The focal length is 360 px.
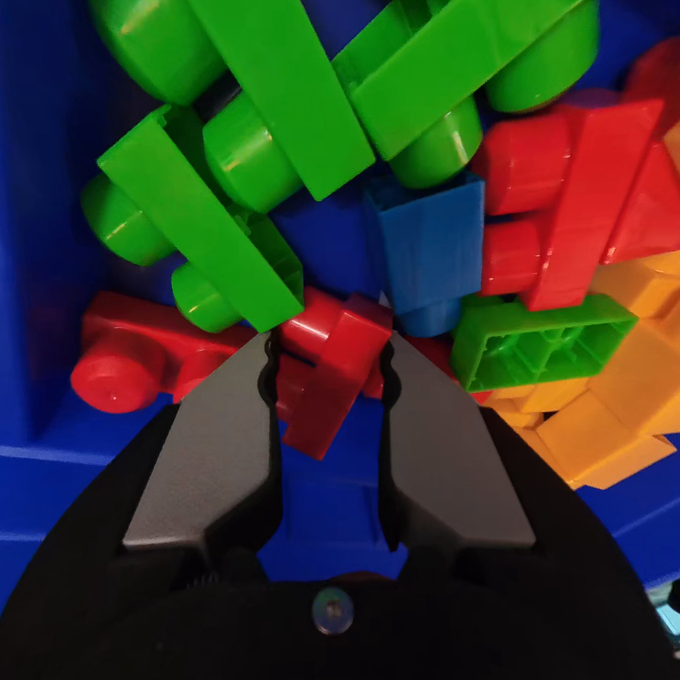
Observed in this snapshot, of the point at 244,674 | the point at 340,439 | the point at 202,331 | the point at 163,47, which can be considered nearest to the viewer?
the point at 244,674

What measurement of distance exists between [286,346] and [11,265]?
0.08 m

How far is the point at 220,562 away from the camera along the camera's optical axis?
62 millimetres

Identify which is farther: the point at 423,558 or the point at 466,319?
the point at 466,319

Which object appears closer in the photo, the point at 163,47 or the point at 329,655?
the point at 329,655

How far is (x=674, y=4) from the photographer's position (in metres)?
0.11

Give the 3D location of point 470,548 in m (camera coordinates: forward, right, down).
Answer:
(0.060, 0.023, 0.037)

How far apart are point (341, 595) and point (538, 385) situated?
15.2 centimetres

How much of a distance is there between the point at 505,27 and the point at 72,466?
17.3 cm

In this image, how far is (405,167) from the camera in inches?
4.18

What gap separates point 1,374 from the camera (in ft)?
0.32

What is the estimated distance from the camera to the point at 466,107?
0.320 feet

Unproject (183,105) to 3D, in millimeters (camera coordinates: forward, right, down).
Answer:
(94, -40, -59)

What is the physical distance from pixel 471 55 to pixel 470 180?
1.15 inches

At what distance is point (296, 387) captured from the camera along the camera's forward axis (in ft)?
0.46

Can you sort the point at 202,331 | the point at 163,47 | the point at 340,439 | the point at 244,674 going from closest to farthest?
the point at 244,674 < the point at 163,47 < the point at 202,331 < the point at 340,439

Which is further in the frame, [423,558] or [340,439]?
[340,439]

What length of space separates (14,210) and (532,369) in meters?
0.17

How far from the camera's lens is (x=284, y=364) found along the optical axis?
0.465 feet

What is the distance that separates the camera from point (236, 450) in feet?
0.26

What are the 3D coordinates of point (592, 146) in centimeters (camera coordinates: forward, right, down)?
(10.4, 6.9, -5.2)

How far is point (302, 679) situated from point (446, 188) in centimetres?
11.5

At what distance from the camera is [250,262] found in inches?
4.16
